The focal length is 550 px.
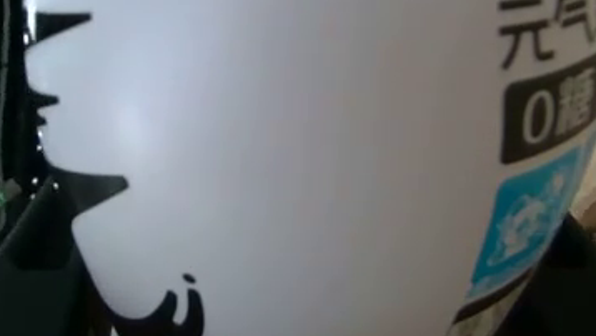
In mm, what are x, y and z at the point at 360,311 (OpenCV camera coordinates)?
(7, 17, 67)

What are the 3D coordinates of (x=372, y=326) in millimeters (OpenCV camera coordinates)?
(9, 19, 68)

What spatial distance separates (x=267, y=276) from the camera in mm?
63

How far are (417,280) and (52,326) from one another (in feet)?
0.152

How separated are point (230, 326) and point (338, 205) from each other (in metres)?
0.021

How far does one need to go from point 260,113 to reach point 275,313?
0.99 inches

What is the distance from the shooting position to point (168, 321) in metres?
0.069

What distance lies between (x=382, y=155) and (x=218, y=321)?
0.094 feet

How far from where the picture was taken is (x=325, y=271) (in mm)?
63

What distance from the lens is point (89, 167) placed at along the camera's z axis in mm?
62

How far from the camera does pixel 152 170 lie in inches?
2.33

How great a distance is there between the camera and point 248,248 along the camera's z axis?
6.2 centimetres

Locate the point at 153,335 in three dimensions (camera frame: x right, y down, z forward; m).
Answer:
(-0.019, 0.022, 0.071)

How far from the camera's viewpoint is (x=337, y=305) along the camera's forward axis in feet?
0.216

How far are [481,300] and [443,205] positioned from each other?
17mm

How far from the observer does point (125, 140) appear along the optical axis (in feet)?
0.193

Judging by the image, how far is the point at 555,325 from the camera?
0.253 ft
